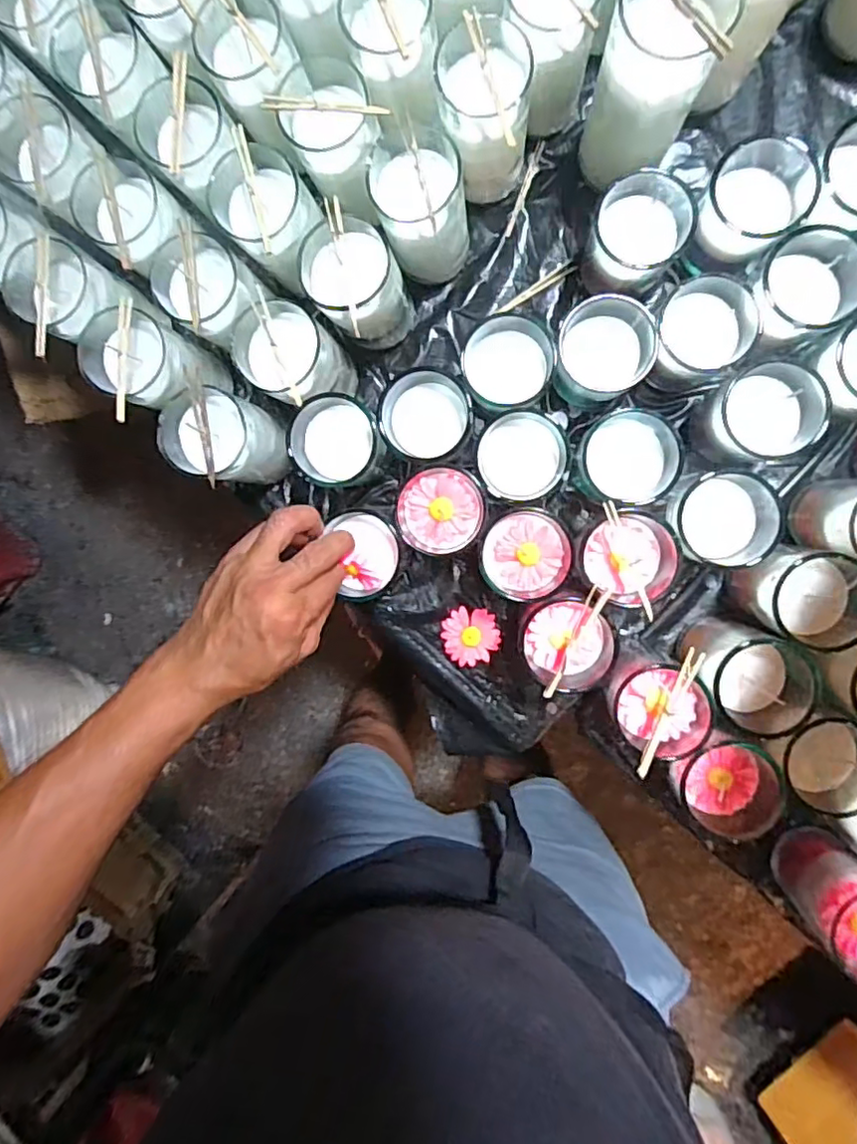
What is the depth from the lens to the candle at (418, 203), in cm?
47.6
